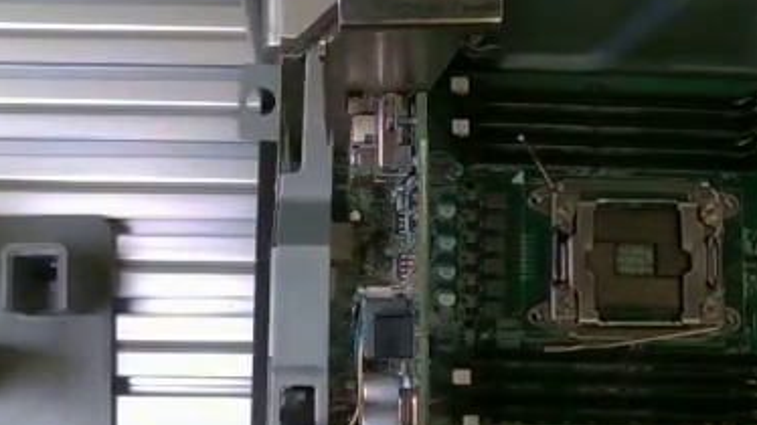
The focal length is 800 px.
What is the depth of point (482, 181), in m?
0.381
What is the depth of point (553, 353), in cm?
37.4
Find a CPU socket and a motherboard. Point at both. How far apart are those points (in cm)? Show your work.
CPU socket: pixel (634, 241), depth ≈ 37.9 cm
Motherboard: pixel (638, 326), depth ≈ 37.5 cm
Offset in the image plane ≈ 4.0 cm
Depth offset = 37.9 - 37.5 = 0.4 cm
Total distance = √(offset in the image plane² + depth offset²) = √(4.0² + 0.4²) = 4.0 cm
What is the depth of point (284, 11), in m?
0.238
